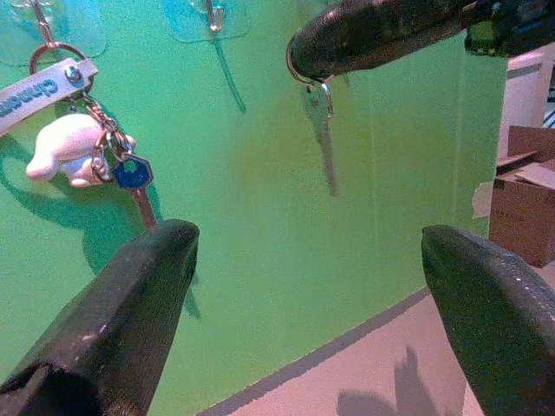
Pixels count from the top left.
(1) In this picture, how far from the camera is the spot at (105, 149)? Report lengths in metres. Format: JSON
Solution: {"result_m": 0.183}
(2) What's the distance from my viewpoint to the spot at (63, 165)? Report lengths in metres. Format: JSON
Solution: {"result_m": 0.176}
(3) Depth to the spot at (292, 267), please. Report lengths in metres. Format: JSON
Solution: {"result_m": 0.299}
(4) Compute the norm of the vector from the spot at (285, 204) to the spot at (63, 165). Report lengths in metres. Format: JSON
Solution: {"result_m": 0.154}
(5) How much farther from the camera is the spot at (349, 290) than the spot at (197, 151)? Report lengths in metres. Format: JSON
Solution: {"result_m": 0.111}
